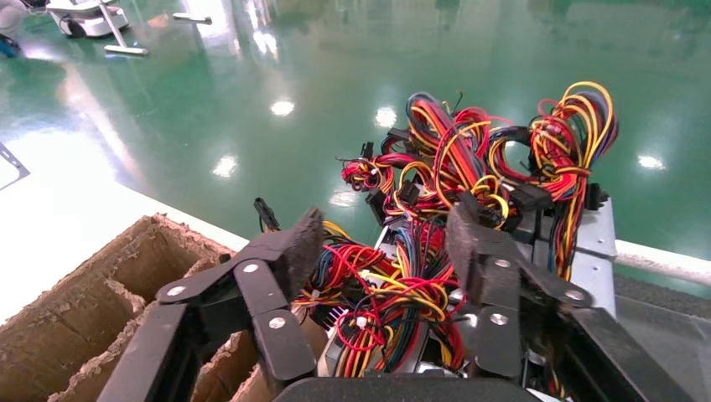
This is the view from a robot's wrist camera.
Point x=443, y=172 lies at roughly 31 cm from the camera.
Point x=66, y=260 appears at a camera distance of 81 cm.
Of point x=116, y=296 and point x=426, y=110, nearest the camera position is point x=426, y=110.
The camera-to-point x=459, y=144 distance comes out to 30 cm.
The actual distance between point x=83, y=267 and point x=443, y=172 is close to 42 cm.
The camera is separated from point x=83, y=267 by 42 cm.
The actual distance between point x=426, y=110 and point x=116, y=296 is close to 43 cm.
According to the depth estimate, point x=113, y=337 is 47 cm from the camera.
